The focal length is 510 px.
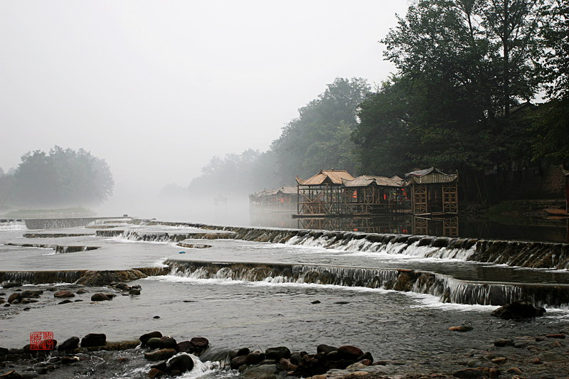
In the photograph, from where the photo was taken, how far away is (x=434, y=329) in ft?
27.5

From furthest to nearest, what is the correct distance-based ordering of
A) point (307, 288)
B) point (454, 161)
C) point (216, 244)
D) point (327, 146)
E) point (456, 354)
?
1. point (327, 146)
2. point (454, 161)
3. point (216, 244)
4. point (307, 288)
5. point (456, 354)

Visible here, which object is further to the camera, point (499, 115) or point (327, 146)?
point (327, 146)

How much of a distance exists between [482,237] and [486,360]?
38.5ft

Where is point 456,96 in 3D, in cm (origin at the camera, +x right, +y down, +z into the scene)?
(1224, -661, 3616)

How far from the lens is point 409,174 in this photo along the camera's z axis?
35969 millimetres

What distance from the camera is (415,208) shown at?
36406mm

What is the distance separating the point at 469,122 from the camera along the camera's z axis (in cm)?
3750

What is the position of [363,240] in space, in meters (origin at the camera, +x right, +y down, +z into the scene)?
(2.92, 1.89, 18.78)

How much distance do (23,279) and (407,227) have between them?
56.2ft

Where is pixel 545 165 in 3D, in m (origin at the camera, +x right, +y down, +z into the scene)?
(16.99, -1.58, 33.22)

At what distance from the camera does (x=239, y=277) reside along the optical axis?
14.0m

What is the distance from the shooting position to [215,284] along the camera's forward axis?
1342cm

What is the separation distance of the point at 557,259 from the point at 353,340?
307 inches

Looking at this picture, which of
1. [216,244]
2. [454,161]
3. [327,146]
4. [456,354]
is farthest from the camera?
[327,146]

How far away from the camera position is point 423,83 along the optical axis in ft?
119

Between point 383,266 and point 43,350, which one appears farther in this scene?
point 383,266

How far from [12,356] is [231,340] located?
3157mm

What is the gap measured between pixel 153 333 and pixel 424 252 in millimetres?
10566

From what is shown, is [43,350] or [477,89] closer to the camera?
[43,350]

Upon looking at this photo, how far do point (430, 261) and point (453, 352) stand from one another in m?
8.09

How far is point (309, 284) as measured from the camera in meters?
13.1

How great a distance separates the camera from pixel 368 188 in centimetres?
3909
